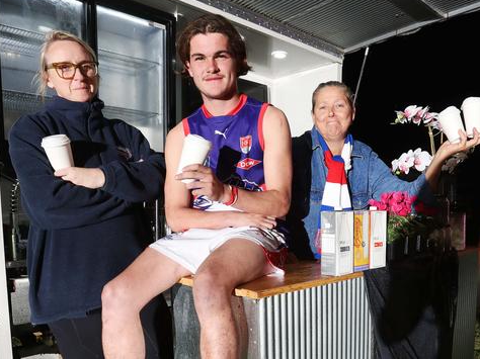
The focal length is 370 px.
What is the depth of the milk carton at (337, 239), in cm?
125.4
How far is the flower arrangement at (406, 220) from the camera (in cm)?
160.1
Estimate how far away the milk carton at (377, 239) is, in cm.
139.7
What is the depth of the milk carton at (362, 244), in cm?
134.3
